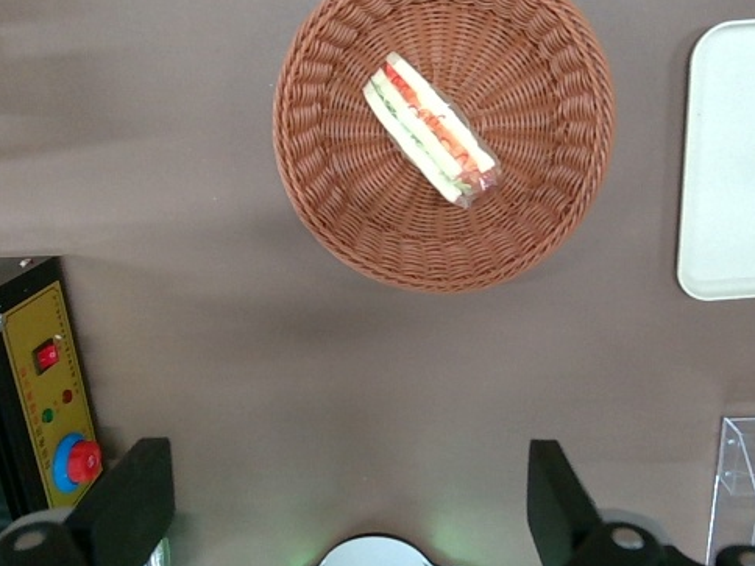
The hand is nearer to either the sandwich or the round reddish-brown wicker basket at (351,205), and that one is the sandwich.
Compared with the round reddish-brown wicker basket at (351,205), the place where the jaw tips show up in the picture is lower.
